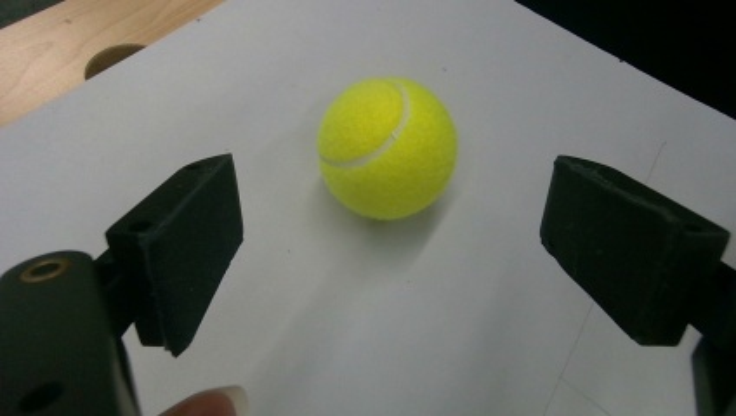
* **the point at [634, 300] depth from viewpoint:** 7.3 centimetres.
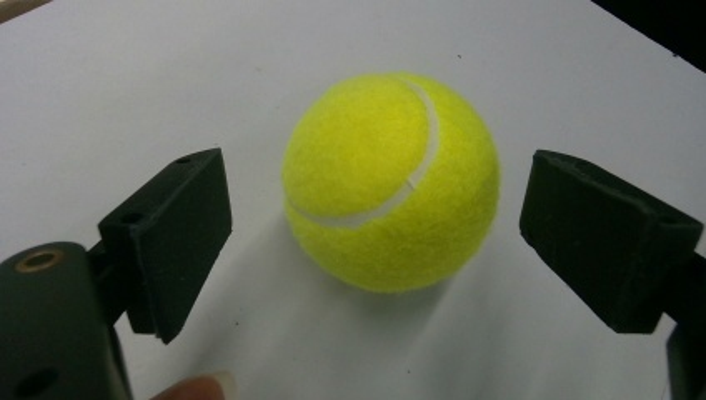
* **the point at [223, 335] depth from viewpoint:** 12.0 centimetres.
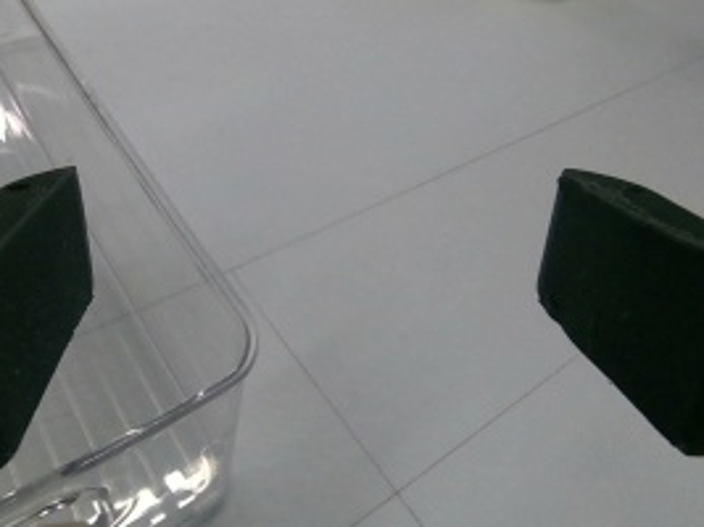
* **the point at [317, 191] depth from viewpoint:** 23.6 centimetres.
